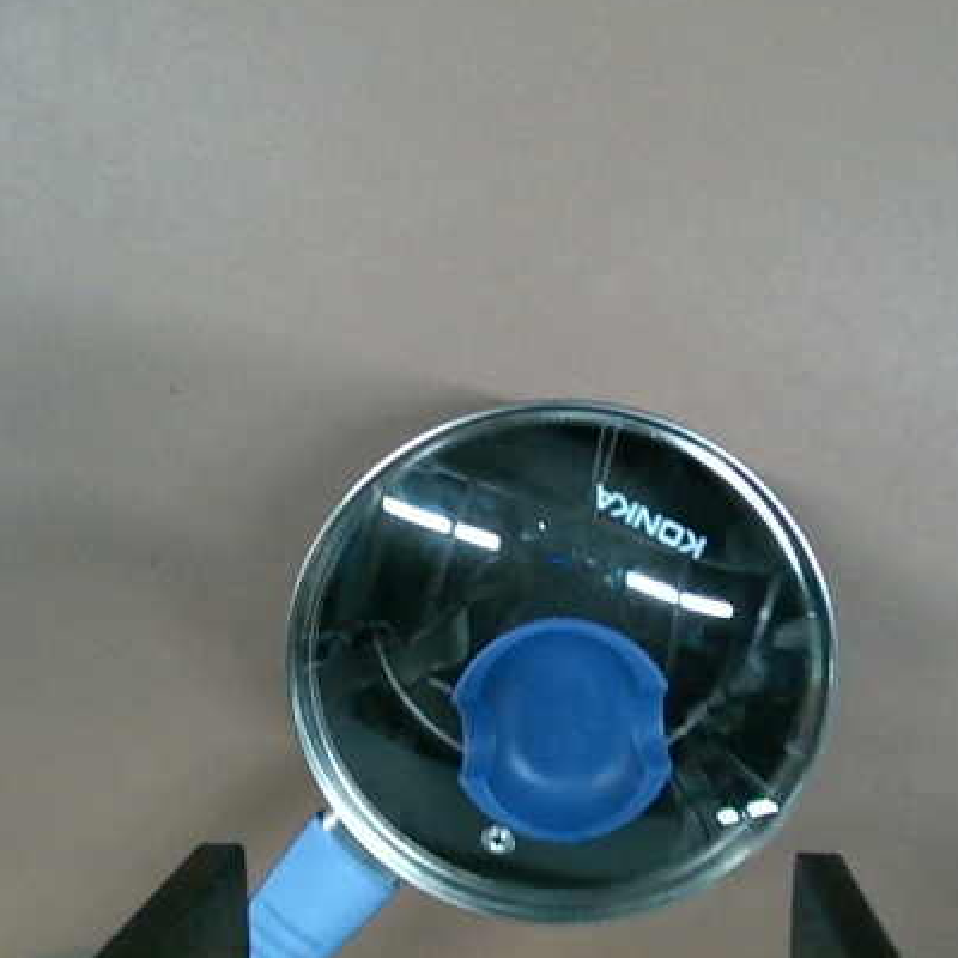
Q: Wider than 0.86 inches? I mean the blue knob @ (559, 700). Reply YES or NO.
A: YES
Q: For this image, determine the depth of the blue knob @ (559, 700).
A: about 9.7 inches
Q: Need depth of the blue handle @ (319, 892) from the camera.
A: about 12.0 inches
